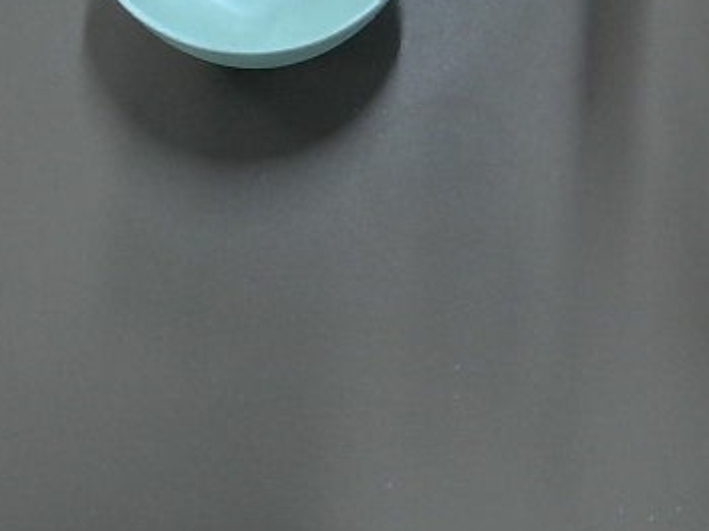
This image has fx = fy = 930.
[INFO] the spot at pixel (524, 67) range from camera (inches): 15.9
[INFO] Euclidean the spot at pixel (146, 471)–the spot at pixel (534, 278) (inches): 6.9
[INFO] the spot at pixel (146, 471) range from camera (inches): 14.4
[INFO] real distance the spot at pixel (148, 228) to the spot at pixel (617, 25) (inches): 8.6
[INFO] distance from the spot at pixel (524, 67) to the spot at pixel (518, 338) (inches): 4.6
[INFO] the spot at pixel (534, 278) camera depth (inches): 15.2
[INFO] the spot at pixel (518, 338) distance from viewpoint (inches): 15.0
